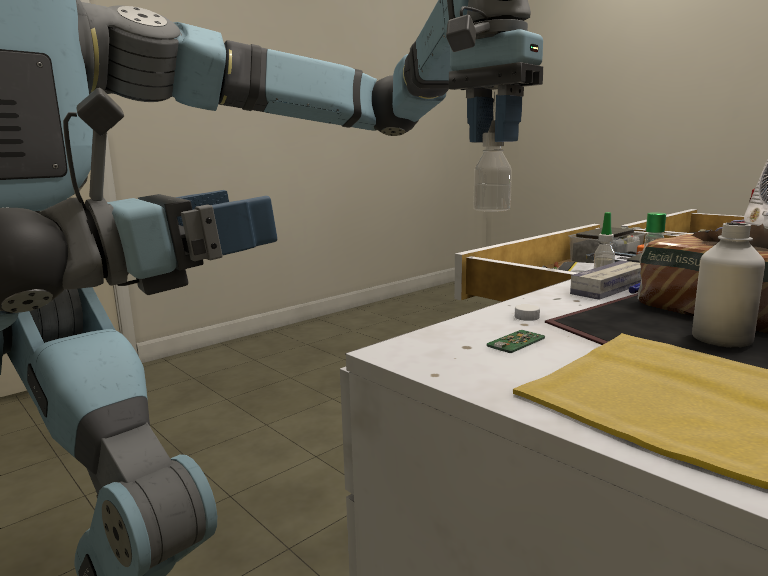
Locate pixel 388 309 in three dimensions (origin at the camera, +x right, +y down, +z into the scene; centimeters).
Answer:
(2.7, 13.1, 340.7)

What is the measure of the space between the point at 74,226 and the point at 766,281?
62.0cm

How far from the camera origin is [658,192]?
3.303m

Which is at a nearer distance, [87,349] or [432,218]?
[87,349]

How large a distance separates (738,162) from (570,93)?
1.091 metres

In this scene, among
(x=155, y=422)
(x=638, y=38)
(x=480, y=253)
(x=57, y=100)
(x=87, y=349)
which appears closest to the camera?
(x=57, y=100)

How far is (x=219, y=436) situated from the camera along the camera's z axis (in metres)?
1.929

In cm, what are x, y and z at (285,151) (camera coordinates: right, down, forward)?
(-52.4, -72.7, 297.4)

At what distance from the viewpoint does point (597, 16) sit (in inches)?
133.05

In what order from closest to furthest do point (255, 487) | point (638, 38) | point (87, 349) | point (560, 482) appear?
point (560, 482), point (87, 349), point (255, 487), point (638, 38)

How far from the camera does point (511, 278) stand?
1083 millimetres

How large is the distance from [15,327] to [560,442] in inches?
35.28

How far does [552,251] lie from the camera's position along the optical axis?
1.387 metres

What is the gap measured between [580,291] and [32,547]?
57.95 inches

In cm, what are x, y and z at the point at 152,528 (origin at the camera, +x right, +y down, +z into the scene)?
(-30.4, 31.6, 73.4)

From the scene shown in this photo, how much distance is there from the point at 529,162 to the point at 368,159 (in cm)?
123.2

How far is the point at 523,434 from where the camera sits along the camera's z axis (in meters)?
0.400

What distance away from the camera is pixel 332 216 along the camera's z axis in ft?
10.685

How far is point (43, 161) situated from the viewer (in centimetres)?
70.3

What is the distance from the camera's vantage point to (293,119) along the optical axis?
9.761ft

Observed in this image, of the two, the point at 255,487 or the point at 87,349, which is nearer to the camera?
the point at 87,349

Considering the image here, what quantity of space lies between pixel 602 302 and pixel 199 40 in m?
0.679

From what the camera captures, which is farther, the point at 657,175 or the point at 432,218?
the point at 432,218
